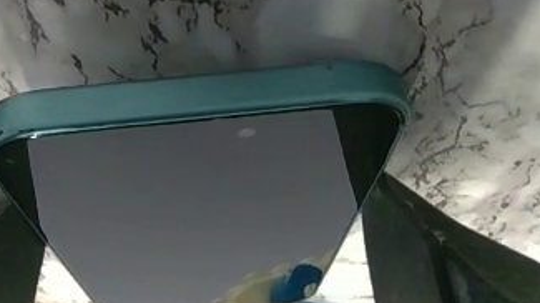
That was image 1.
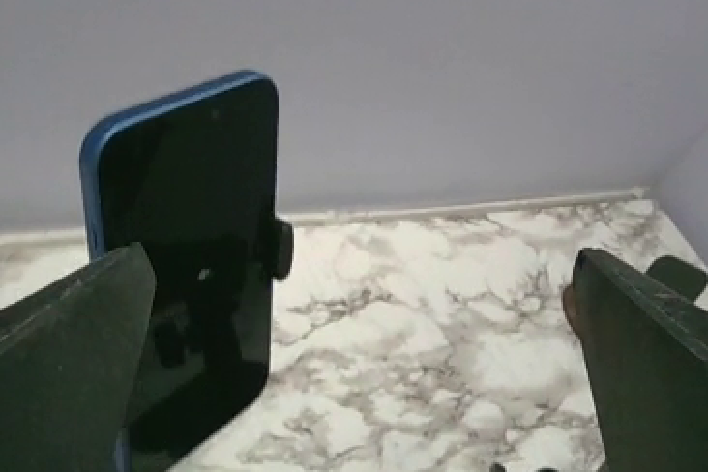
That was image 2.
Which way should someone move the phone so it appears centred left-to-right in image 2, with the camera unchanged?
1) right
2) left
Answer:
1) right
